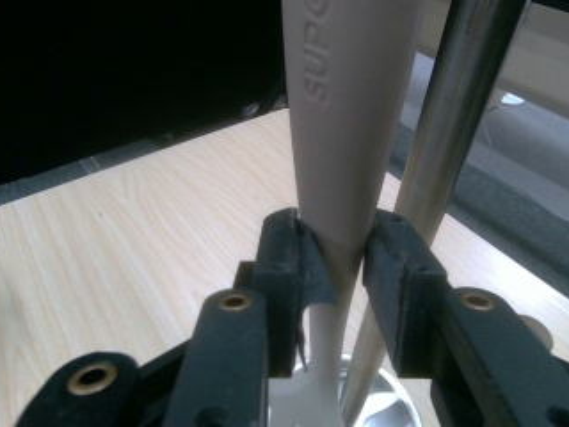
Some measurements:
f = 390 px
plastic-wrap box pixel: plastic-wrap box not found
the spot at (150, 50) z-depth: 71.5 centimeters
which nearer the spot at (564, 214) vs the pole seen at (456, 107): the pole seen at (456, 107)
